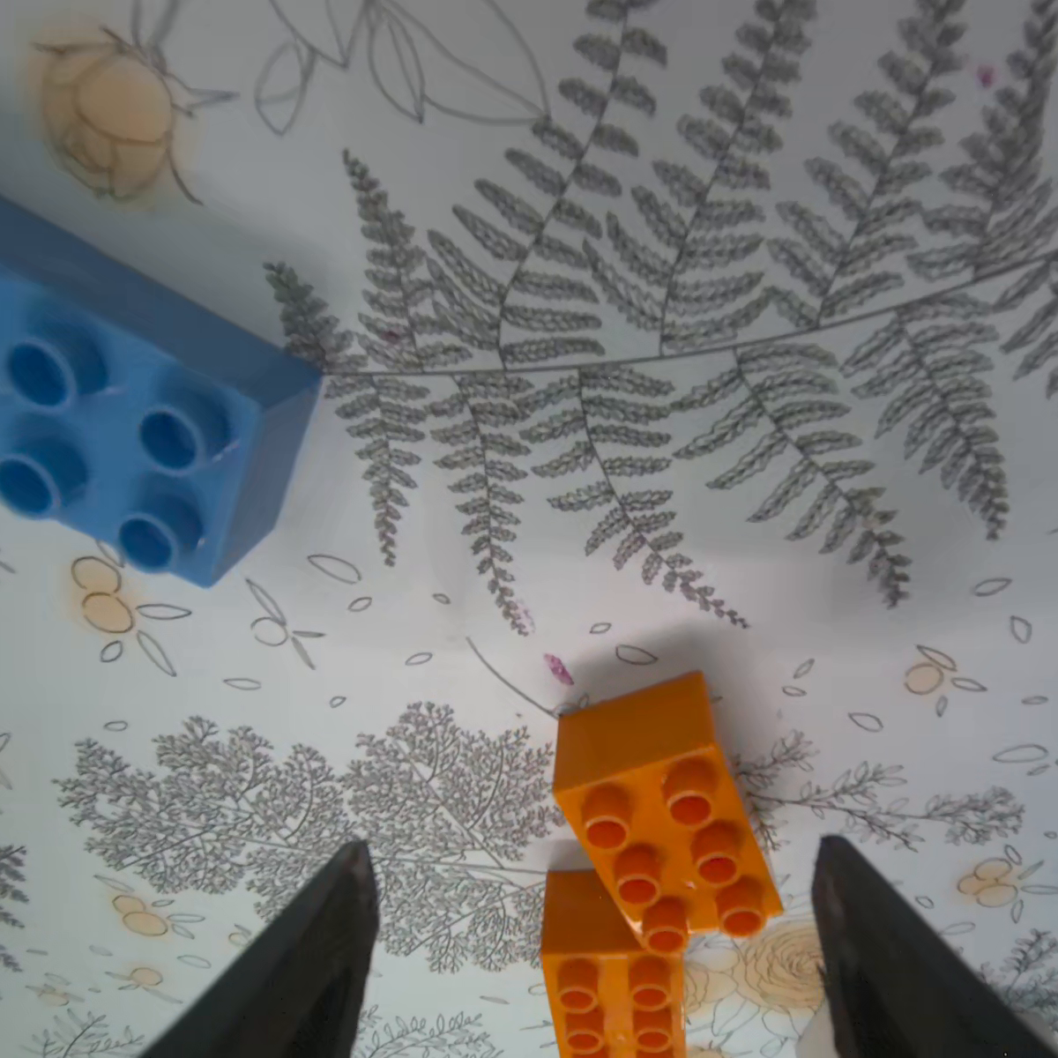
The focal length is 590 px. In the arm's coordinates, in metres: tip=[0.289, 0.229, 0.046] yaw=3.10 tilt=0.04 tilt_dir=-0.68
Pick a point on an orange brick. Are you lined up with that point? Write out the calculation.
Orange brick: pixel (645, 791)
Where the gripper would land: (593, 793)
Gap right in the image ≈ 0.010 m
Gap up in the image ≈ 0.001 m
Image right, in the arm's axes = (cos(yaw), sin(yaw)) = (cos(3.10), sin(3.10)) = (-0.999, 0.042)
Image up, in the arm's axes = (-sin(yaw), cos(yaw)) = (-0.042, -0.999)
Move = gap right · image right + gap up · image up = 0.010 · (-0.999, 0.042) + 0.001 · (-0.042, -0.999) = (-0.010, -0.001) m
New position = tip + move = (0.289, 0.229) + (-0.010, -0.001) = (0.279, 0.228) m
Length of the move = √((-0.010)² + (-0.001)²) = 0.010 m
Lined up (within 0.02 m)? 0.010 < 0.02, so yes
